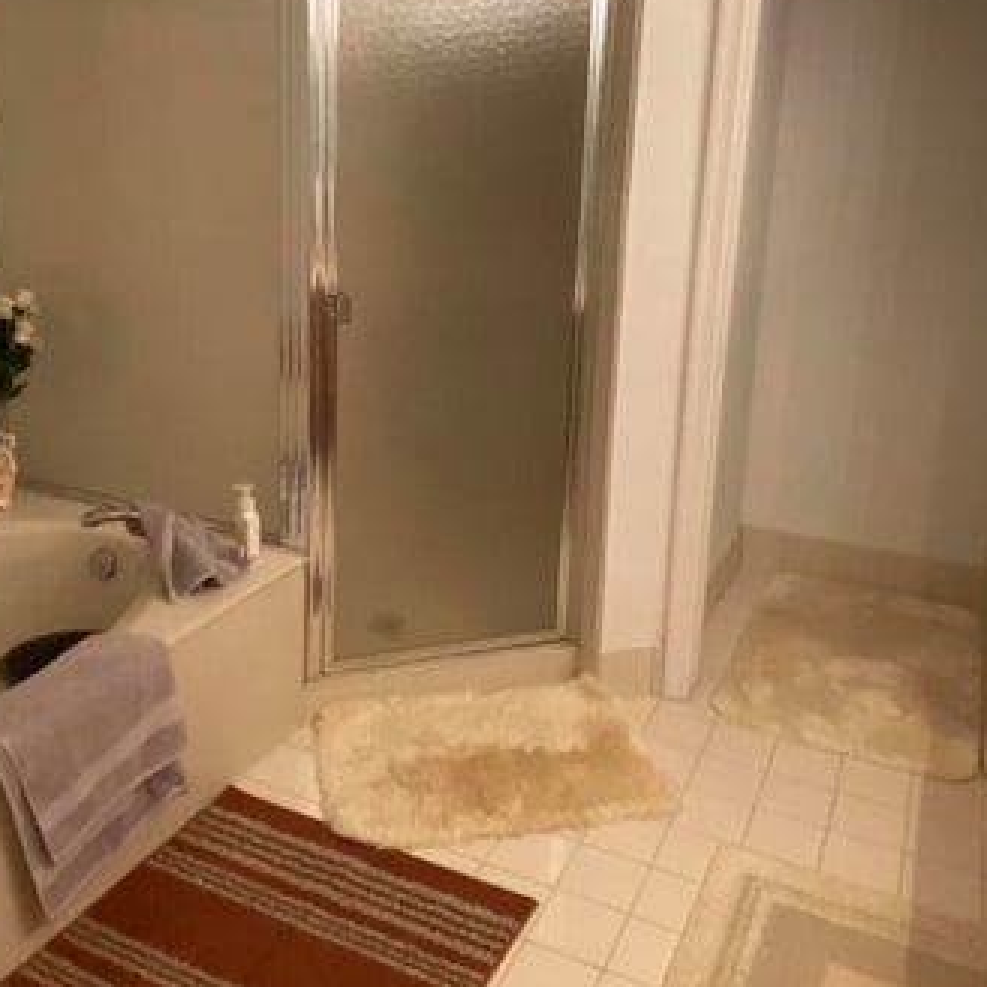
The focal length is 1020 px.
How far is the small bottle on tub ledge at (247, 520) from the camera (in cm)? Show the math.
Edges: (240, 482), (252, 566)
Real size: about 19.5 cm
Size in pixels = sqrt((252 - 240)^2 + (566 - 482)^2) = 85 px
Distance from the camera = focal length * real size / size in pixels = 1020 * 19.5 / 85 = 234.0 cm
